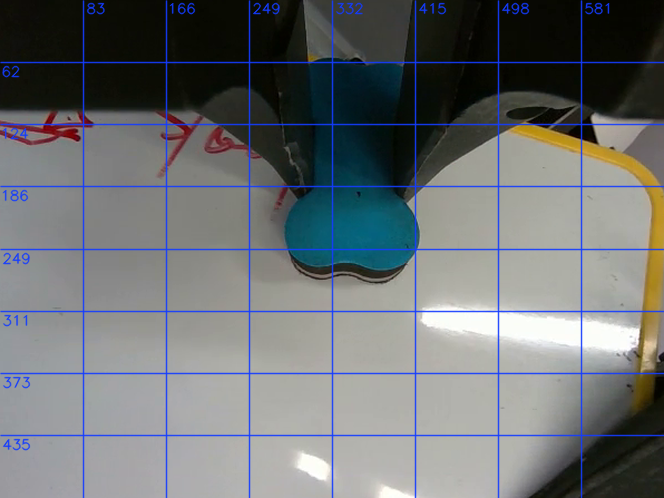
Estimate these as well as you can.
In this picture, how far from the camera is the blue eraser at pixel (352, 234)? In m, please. 0.125 m.
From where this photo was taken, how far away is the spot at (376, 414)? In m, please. 0.133 m.
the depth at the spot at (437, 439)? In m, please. 0.134 m.
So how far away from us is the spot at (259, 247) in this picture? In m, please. 0.143 m.
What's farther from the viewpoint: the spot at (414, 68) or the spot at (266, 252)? The spot at (266, 252).
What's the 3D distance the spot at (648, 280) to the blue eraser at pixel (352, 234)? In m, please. 0.112 m.
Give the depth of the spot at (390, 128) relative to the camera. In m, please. 0.135 m.
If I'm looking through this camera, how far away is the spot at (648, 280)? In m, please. 0.154 m.
